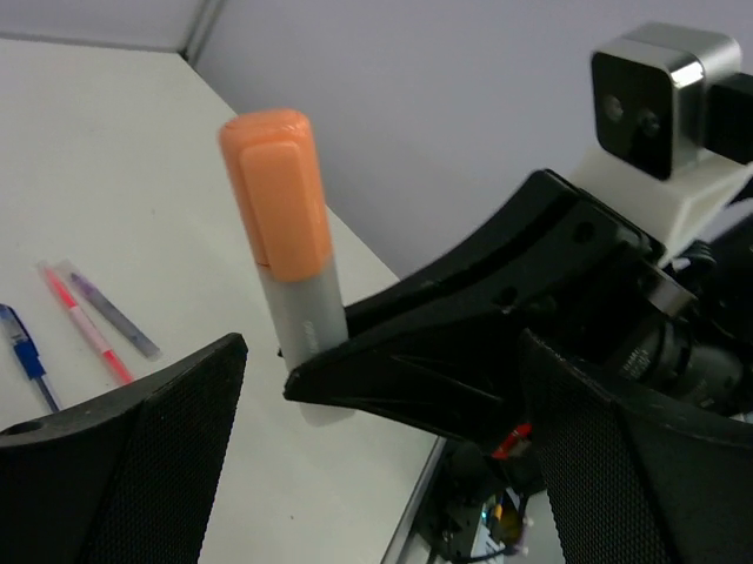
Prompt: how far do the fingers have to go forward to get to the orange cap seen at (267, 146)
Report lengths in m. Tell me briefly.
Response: Something like 0.016 m.

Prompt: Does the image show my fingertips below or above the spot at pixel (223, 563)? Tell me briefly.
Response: In the image, the fingertips are above the spot at pixel (223, 563).

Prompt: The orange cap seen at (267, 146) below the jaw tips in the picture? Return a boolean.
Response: False.

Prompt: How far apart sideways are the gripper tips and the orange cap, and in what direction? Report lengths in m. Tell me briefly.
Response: About 0.026 m left.

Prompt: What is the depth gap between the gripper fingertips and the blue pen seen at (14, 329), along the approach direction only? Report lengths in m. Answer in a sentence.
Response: The blue pen seen at (14, 329) is 0.113 m ahead.

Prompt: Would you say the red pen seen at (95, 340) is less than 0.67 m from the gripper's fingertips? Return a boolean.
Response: true

